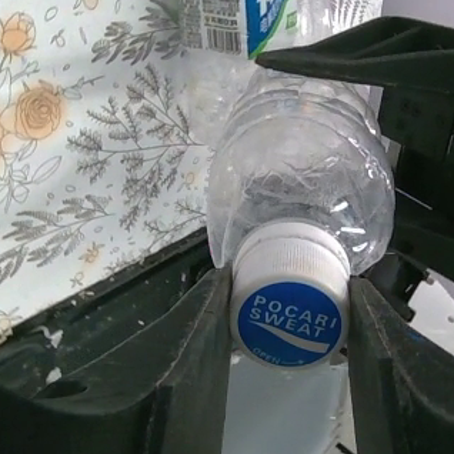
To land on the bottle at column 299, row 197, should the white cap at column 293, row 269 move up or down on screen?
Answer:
up
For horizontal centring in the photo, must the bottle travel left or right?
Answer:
left
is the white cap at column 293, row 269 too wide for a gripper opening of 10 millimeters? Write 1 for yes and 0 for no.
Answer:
1
